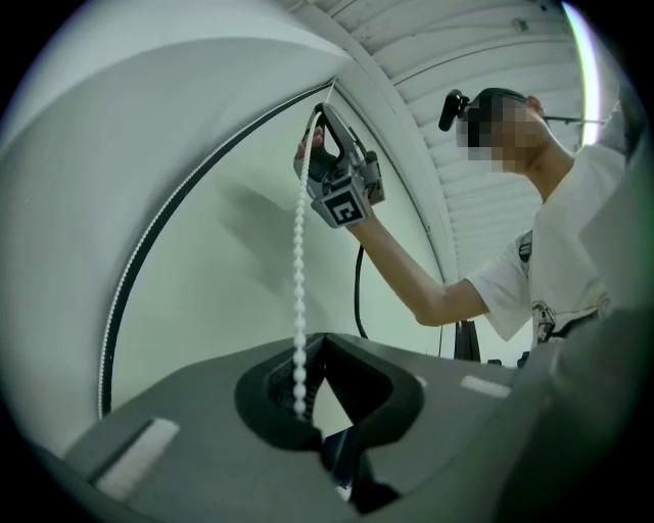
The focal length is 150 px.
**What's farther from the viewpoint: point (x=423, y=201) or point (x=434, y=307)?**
point (x=423, y=201)

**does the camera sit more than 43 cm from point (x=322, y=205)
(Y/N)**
N.

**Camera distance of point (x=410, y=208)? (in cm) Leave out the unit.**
114.6

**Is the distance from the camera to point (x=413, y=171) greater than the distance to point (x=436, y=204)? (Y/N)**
N.

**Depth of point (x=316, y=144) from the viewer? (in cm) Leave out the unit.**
19.3

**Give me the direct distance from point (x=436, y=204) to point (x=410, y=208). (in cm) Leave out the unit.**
41.8

